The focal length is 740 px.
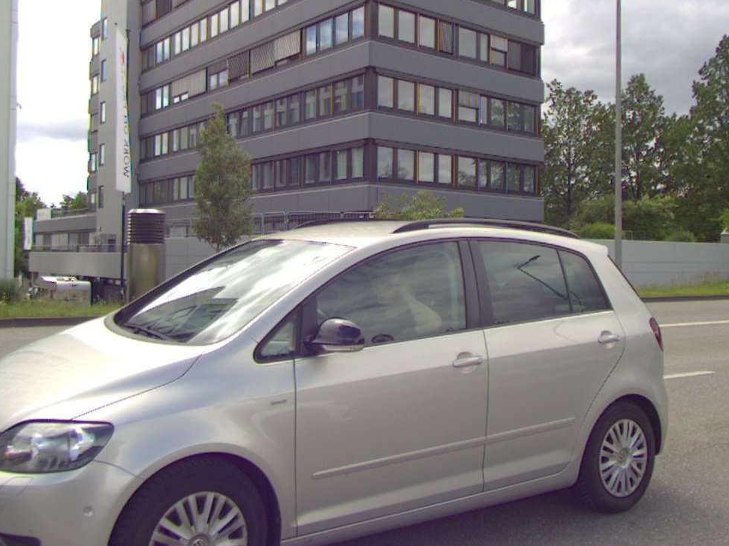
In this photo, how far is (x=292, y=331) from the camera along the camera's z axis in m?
3.22

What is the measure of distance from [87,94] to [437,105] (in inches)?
1489

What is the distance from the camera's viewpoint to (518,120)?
141 feet

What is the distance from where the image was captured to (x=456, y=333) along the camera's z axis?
366 centimetres

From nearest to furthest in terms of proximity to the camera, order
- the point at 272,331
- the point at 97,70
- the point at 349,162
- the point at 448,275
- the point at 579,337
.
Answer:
the point at 272,331 → the point at 448,275 → the point at 579,337 → the point at 349,162 → the point at 97,70

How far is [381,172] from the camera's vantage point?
35885mm

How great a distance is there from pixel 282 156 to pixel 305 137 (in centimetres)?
548

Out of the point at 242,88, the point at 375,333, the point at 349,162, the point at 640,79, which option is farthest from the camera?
the point at 640,79

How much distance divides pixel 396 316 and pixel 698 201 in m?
67.1

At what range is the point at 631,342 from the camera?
448 cm

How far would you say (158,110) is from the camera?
52.1 meters

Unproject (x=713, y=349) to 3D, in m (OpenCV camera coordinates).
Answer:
(4.71, 0.99, 10.59)

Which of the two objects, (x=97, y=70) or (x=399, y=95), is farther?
(x=97, y=70)

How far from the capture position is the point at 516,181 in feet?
141

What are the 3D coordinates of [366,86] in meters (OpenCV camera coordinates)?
(0.03, -8.63, 35.35)

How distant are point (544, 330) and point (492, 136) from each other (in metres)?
38.4

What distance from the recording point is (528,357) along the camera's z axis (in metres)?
3.92

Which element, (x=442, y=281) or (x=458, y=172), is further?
(x=458, y=172)

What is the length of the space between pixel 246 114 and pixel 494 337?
41.4 metres

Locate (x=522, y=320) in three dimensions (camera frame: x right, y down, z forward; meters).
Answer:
(0.81, 0.23, 3.95)

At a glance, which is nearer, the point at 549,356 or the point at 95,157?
the point at 549,356

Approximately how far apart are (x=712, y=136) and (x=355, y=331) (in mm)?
60694

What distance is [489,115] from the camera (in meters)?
41.9
